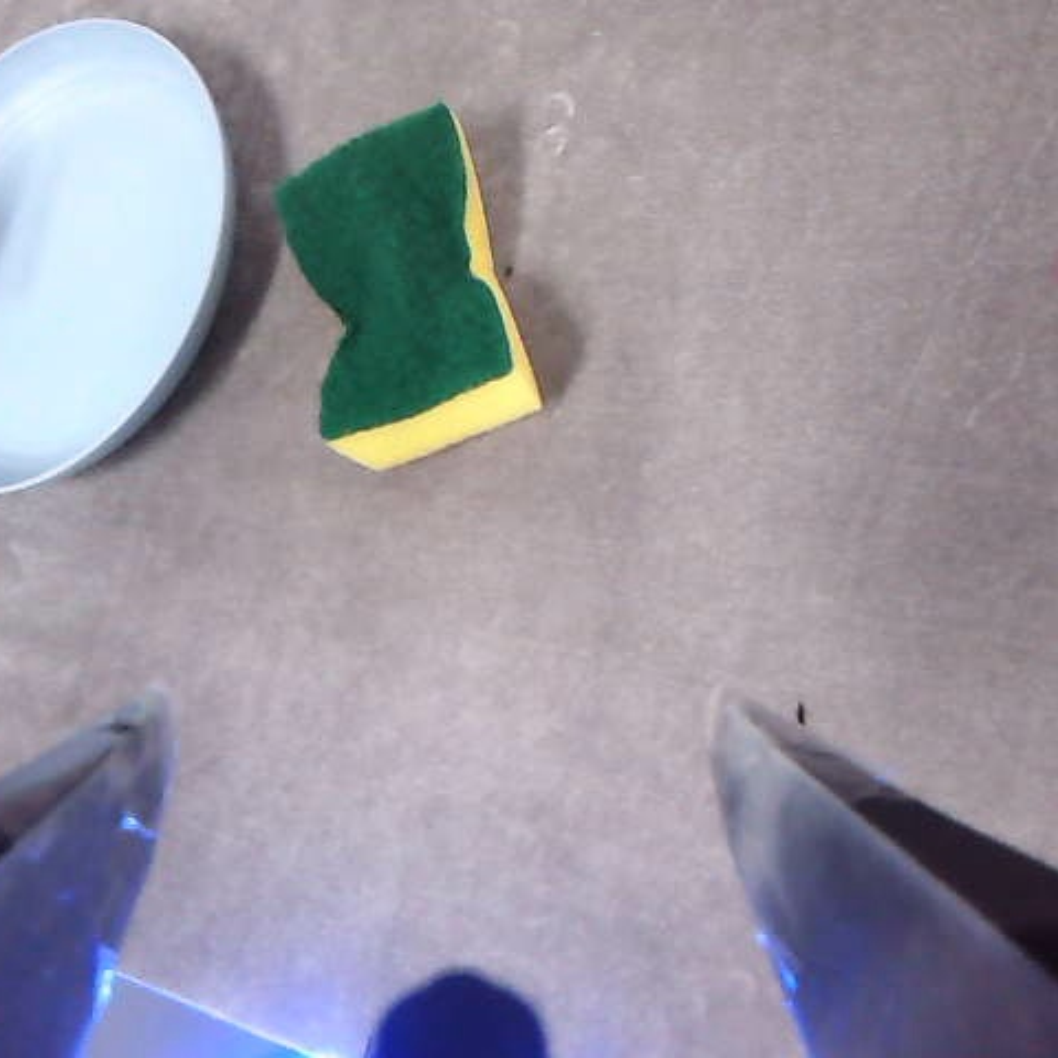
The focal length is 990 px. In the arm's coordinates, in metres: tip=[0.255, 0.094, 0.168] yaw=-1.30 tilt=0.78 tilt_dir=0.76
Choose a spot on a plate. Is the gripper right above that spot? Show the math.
Plate: at (62, 192)
Where the gripper would land: (688, 777)
Error right in the picture ~ -0.244 m
Error up in the picture ~ 0.243 m
Picture right, in the arm's axes = (cos(yaw), sin(yaw)) = (cos(-1.30), sin(-1.30)) = (0.267, -0.964)
Picture up, in the arm's axes = (-sin(yaw), cos(yaw)) = (0.964, 0.267)
Move = error right * picture right + error up * picture up = -0.244 * (0.267, -0.964) + 0.243 * (0.964, 0.267) = (0.169, 0.300) m
Target = tip + move = (0.255, 0.094) + (0.169, 0.300) = (0.424, 0.394) m
Length of the move = sqrt(0.169**2 + 0.300**2) = 0.344 m
Lined up (within 0.02 m)? 0.344 >= 0.02, so no
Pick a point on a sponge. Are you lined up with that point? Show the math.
Sponge: at (430, 373)
Where the gripper would land: (688, 777)
Error right in the picture ~ -0.059 m
Error up in the picture ~ 0.114 m
Picture right, in the arm's axes = (cos(yaw), sin(yaw)) = (cos(-1.30), sin(-1.30)) = (0.267, -0.964)
Picture up, in the arm's axes = (-sin(yaw), cos(yaw)) = (0.964, 0.267)
Move = error right * picture right + error up * picture up = -0.059 * (0.267, -0.964) + 0.114 * (0.964, 0.267) = (0.094, 0.087) m
Target = tip + move = (0.255, 0.094) + (0.094, 0.087) = (0.349, 0.181) m
Length of the move = sqrt(0.094**2 + 0.087**2) = 0.128 m
Lined up (within 0.02 m)? 0.128 >= 0.02, so no
